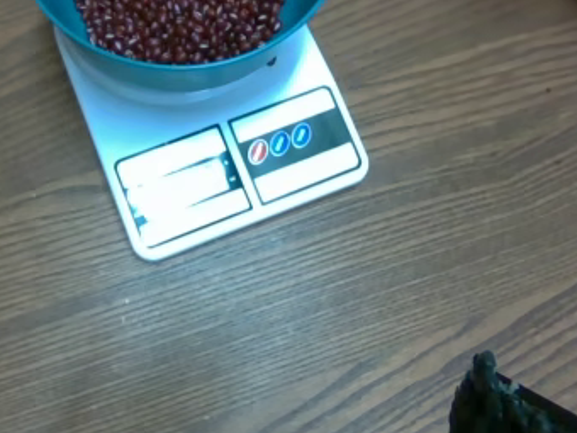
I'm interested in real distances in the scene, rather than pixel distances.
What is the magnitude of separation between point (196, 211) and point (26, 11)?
18.6cm

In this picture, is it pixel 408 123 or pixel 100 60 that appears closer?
pixel 100 60

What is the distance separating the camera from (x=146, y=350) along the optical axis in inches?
12.27

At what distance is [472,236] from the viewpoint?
363mm

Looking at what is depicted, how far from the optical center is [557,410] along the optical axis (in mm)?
84

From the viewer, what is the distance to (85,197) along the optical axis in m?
0.326

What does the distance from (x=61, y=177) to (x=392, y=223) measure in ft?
0.681

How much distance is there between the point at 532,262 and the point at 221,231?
0.634 feet

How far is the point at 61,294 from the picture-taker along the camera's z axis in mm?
310

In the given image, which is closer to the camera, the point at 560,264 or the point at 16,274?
the point at 16,274

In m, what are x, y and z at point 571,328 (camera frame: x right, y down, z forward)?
(0.166, 0.067, 0.361)

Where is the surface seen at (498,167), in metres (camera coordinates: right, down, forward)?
(0.132, -0.032, 0.377)

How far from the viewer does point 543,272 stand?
0.366 metres

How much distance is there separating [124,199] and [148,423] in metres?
0.127

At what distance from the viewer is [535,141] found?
1.269ft

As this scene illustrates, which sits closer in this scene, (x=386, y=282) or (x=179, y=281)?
(x=179, y=281)

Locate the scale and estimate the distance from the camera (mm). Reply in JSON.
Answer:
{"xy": [233, 170], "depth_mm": 327}

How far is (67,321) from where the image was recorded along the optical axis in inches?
12.09
